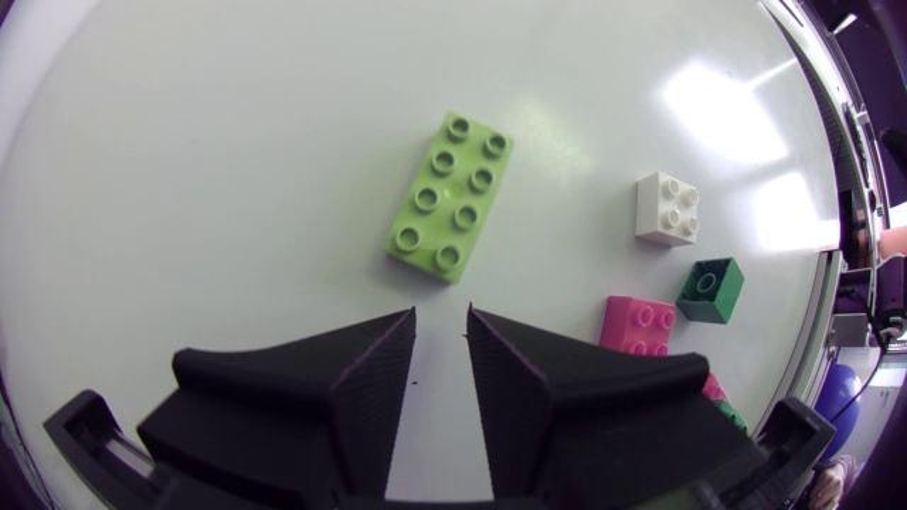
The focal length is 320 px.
Input: From where this photo was taken, how far away is the small green brick at (445, 207)? Use cm.
Output: 12 centimetres
Input: width of the small green brick at (445, 207)? Use cm.
Output: 3 centimetres
